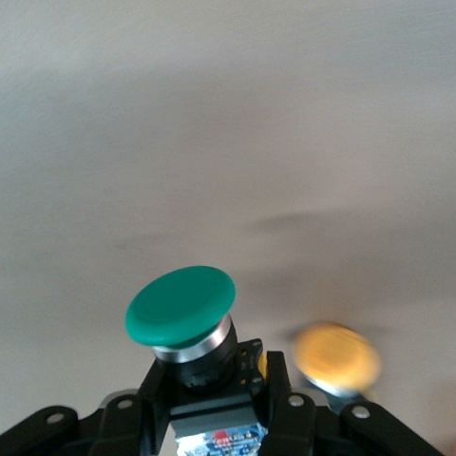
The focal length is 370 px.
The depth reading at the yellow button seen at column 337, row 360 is one hundred eighty-nine millimetres.
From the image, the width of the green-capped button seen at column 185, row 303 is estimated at thirty-six millimetres.
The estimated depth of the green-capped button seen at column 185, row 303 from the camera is one hundred seventeen millimetres.
